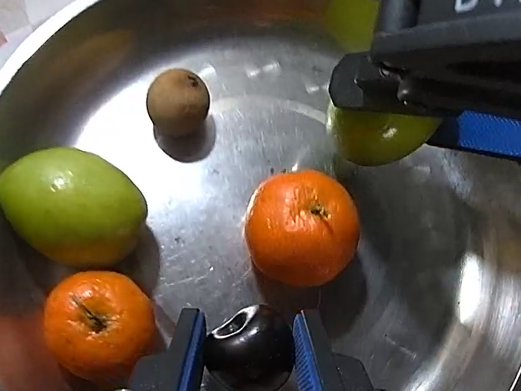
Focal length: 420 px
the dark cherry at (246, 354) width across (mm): 26
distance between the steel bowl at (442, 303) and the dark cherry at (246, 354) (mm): 101
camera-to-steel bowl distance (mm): 165
